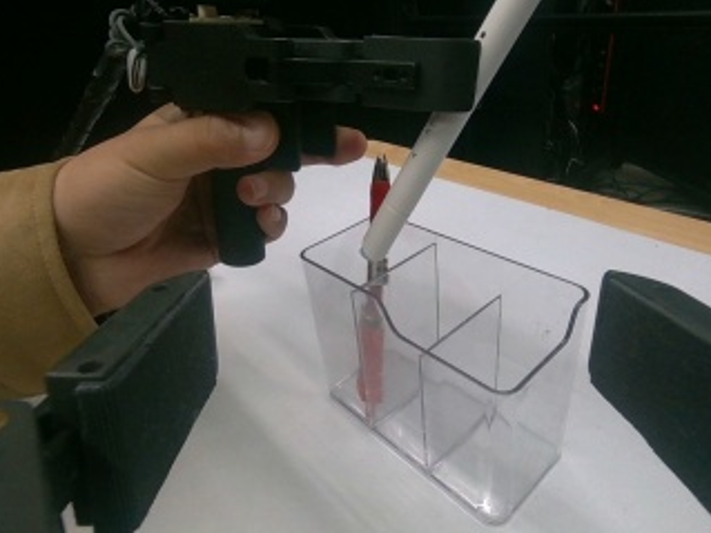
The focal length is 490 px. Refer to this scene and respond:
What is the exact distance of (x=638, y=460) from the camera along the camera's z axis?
241mm

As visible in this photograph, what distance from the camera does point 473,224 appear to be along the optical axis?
478mm

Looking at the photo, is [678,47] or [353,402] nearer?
[353,402]

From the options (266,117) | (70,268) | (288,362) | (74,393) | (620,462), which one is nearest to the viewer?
(74,393)

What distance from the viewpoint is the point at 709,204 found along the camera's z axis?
1.692 metres

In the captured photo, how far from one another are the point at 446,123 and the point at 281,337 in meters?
0.226

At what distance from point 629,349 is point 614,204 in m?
0.511

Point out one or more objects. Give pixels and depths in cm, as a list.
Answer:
- white pen (426, 154): 18.4 cm
- red pen (371, 342): 23.0 cm

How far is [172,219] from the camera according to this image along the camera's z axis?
0.791 feet

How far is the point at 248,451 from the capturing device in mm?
271

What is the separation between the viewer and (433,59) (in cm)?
16.1

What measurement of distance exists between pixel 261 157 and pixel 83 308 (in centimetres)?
10.1

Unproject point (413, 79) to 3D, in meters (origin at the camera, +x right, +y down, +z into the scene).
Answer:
(0.020, -0.063, 0.163)

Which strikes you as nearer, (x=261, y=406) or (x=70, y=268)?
(x=70, y=268)

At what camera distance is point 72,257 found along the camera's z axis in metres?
0.213

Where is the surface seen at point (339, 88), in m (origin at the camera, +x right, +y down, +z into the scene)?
(-0.006, -0.064, 0.172)

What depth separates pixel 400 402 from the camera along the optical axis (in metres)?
0.233

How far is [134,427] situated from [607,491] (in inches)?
9.31
